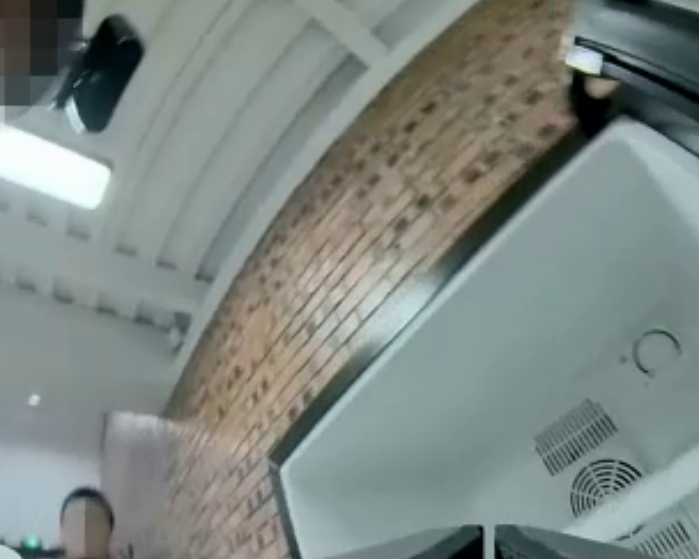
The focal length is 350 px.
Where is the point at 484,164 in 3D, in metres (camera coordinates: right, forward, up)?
(0.277, 0.728, 0.264)

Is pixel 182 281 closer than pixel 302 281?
No

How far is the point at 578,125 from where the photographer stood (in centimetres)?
16.2

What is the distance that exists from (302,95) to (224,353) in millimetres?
1213

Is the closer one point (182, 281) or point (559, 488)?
point (559, 488)

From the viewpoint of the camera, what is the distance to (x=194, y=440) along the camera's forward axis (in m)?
1.553

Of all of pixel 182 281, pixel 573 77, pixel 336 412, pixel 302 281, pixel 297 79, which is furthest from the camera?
pixel 182 281

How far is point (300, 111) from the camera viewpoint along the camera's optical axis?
1.763 m

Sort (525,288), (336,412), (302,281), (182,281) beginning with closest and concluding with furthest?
1. (525,288)
2. (336,412)
3. (302,281)
4. (182,281)

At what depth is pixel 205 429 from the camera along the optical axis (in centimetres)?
146.0

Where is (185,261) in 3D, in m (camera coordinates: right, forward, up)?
(-0.955, 2.128, 0.126)

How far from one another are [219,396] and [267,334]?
42.8 centimetres

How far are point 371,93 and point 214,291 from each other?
1.197 m

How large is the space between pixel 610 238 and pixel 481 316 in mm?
97

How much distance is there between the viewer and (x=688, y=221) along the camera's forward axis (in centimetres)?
12.8

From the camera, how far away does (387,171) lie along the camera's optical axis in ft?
3.311

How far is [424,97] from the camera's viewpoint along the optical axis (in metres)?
1.041

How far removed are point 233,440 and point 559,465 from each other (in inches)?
47.29

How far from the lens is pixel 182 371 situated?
1.987m

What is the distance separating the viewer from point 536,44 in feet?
2.532

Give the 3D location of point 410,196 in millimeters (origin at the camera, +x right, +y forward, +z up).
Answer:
(143, 878, 209)

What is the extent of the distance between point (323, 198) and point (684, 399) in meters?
1.185

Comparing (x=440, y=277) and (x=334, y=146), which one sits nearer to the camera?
(x=440, y=277)
